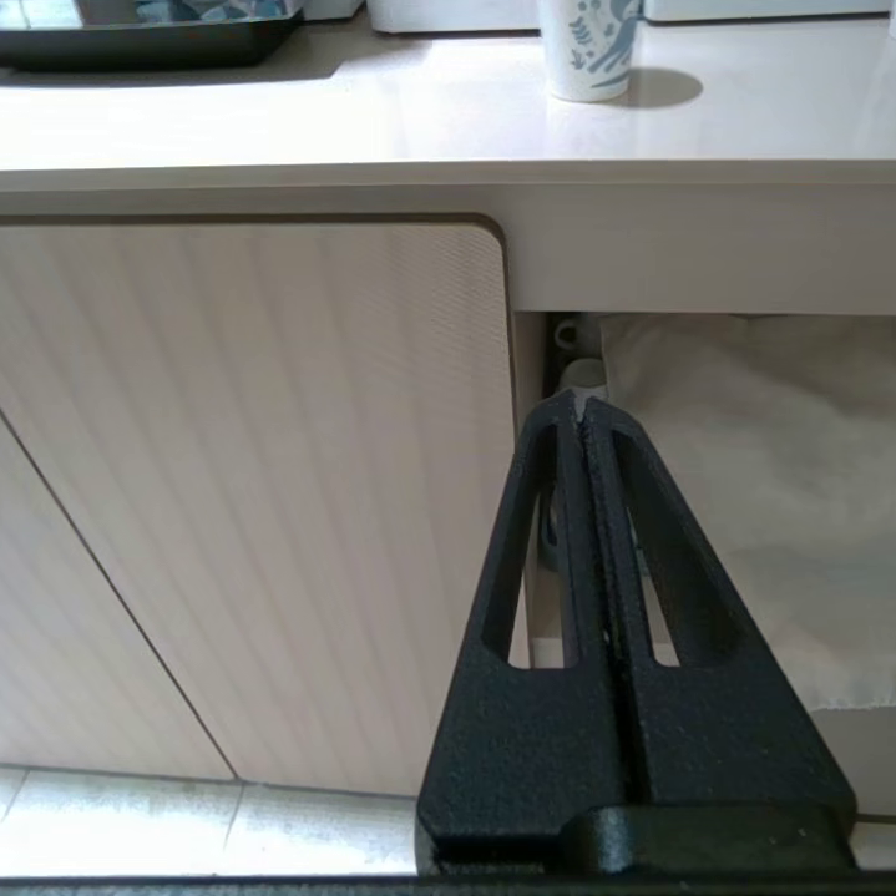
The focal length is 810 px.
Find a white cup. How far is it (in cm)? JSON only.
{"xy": [600, 71], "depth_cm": 50.6}
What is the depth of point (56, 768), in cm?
115.7
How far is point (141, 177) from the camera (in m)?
0.490
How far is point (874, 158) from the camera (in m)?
0.445
